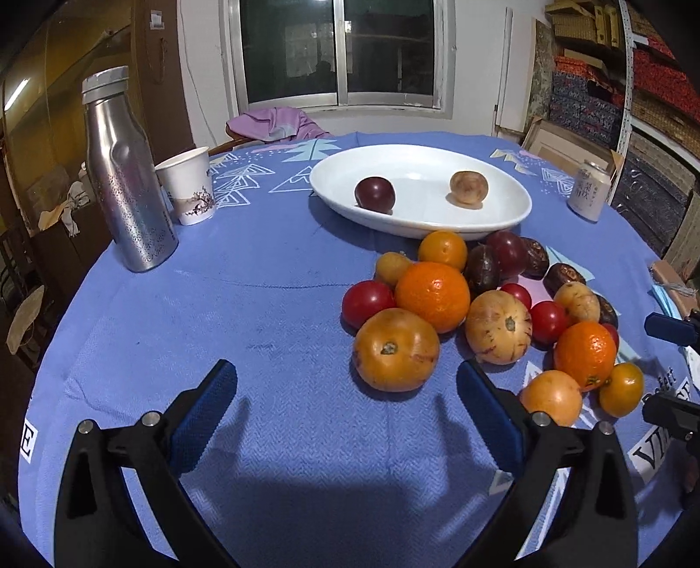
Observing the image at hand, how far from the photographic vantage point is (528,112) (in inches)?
42.04

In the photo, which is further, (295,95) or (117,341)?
(295,95)

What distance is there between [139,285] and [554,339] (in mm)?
354

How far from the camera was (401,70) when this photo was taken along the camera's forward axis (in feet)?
3.567

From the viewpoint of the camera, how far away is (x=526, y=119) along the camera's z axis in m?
1.102

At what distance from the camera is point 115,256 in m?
0.246

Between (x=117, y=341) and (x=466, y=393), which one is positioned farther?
(x=117, y=341)

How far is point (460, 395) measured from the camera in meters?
0.102

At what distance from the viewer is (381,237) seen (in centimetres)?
24.5

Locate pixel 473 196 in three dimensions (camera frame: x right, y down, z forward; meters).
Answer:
(0.131, -0.094, 0.244)

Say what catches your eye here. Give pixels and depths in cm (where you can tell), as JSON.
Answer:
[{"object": "drink can", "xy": [588, 189]}, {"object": "white oval plate", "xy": [419, 220]}, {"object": "large orange-brown fruit", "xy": [396, 349], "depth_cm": 12.3}, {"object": "purple cloth", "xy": [275, 122], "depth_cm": 91.2}, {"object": "paper cup", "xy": [188, 186], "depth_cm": 25.4}, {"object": "dark plum", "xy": [374, 194], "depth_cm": 23.4}]

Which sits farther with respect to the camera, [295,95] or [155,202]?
[295,95]

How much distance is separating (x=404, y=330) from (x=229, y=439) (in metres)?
0.110

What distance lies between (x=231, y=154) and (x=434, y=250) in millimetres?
508

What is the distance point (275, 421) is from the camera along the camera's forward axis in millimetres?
128

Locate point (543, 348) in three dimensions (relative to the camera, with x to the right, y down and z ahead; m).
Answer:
(0.139, 0.043, 0.149)

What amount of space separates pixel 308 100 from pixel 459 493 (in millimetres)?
1570

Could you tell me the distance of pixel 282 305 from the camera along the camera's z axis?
0.620 ft
